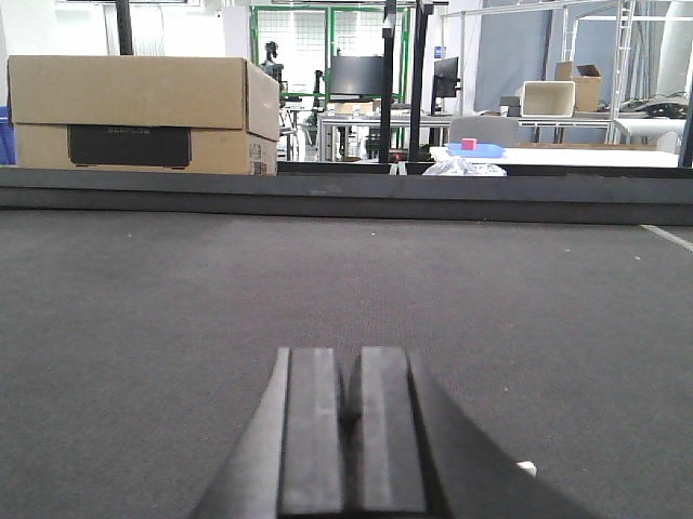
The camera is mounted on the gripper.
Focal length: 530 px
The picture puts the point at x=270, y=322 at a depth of 564 mm.
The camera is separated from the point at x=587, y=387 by 444 mm.
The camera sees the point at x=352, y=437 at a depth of 89 mm.
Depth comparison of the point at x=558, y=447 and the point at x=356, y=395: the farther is the point at x=558, y=447.
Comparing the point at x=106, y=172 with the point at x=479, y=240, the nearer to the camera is the point at x=479, y=240.
